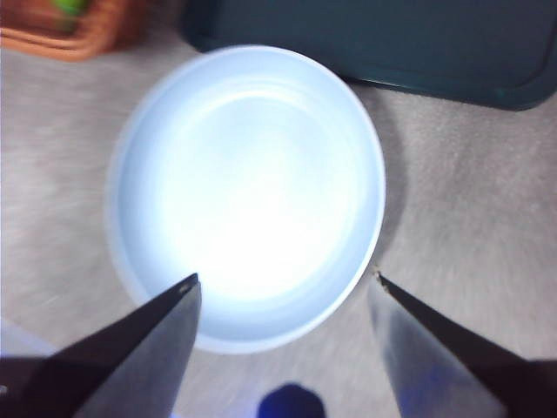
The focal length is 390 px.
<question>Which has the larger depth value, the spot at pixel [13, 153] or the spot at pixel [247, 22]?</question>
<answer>The spot at pixel [13, 153]</answer>
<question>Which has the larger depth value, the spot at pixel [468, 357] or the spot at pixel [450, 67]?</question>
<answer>The spot at pixel [450, 67]</answer>
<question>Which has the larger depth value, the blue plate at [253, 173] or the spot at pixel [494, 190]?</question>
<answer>The blue plate at [253, 173]</answer>
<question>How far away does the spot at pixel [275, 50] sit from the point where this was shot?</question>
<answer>10.4 inches</answer>
